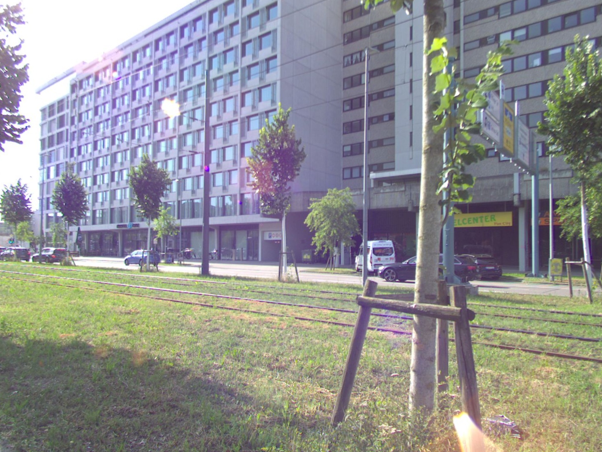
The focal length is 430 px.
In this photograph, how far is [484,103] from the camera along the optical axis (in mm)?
2374

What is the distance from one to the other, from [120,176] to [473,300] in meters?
62.4

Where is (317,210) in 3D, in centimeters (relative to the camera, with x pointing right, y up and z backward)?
(127, 118, -3344)

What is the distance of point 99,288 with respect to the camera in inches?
553

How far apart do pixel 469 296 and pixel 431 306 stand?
2.97 m

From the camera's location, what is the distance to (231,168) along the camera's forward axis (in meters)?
49.1

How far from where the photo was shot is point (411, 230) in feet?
138

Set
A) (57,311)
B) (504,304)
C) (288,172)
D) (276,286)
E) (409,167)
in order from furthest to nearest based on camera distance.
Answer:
(409,167), (288,172), (276,286), (504,304), (57,311)

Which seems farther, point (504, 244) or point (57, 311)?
point (504, 244)

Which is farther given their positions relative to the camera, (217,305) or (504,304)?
(504,304)

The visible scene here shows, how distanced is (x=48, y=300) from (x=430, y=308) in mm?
9445

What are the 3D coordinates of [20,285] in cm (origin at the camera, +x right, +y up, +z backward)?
(-976, -202, -1429)

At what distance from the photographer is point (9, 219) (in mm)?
35374

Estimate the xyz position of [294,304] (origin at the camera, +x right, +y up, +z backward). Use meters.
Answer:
(-0.15, -1.81, -10.14)

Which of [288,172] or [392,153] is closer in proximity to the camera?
[288,172]

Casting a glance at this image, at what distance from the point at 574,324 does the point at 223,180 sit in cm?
4471

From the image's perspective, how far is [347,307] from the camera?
9.98 metres

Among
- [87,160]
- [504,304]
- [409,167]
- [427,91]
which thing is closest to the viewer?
[427,91]

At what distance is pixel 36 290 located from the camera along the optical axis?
42.0 ft

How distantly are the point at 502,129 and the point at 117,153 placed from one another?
196ft

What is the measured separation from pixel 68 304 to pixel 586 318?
1115cm

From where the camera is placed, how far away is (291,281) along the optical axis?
17.2m

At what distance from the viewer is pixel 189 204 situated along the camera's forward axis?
53.5 meters
